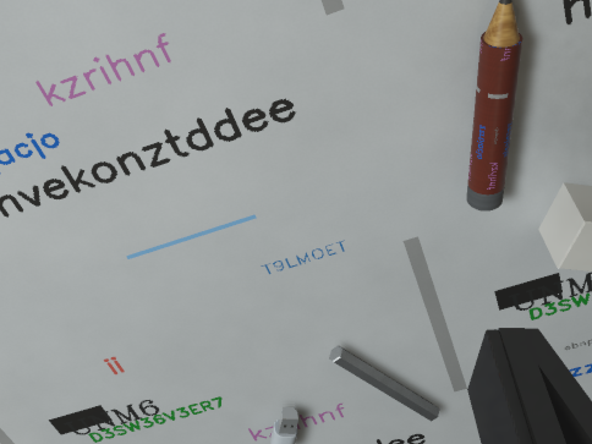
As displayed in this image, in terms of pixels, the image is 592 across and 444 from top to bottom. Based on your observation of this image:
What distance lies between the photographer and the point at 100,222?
0.359m

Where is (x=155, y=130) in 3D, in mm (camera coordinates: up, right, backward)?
(34, -52, -333)

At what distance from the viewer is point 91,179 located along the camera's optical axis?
0.344 metres

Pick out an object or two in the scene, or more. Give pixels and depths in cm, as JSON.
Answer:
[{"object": "marker", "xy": [494, 107], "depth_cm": 32.8}, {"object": "plug", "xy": [284, 433], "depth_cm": 44.7}, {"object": "block", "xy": [590, 228], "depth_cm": 35.6}]

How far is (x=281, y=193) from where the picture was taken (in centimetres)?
36.0

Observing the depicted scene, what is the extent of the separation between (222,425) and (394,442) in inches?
3.63

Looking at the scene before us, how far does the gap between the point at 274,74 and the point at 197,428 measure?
0.207m

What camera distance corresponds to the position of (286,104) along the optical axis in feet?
1.091

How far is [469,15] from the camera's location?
1.042ft

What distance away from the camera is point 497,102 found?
1.070 feet

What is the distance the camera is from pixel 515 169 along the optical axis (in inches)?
14.37

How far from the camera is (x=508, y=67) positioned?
31.7 centimetres

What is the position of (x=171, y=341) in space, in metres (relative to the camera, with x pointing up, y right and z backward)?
(-0.055, -0.056, -0.409)
